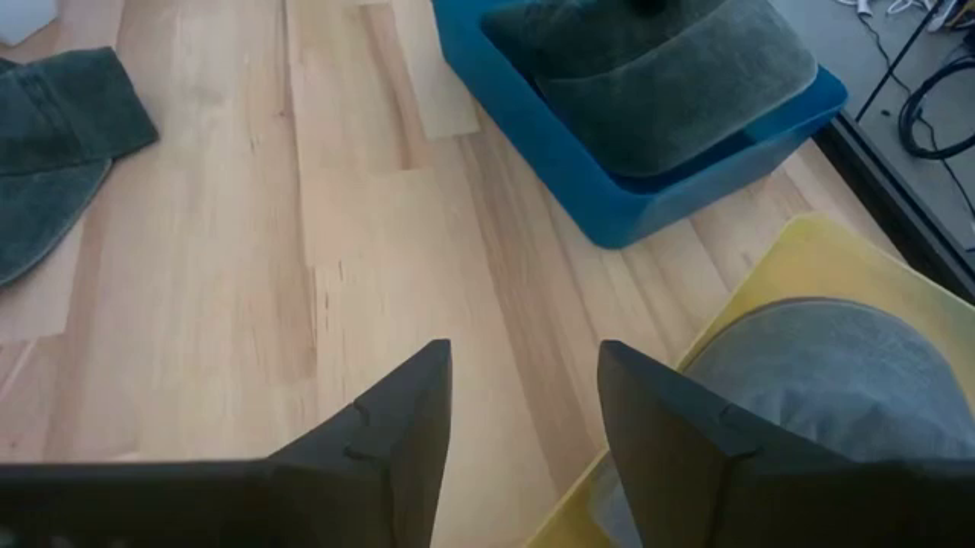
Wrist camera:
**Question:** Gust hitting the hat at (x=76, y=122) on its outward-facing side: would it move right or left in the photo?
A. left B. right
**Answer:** B

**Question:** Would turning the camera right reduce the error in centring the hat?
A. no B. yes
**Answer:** A

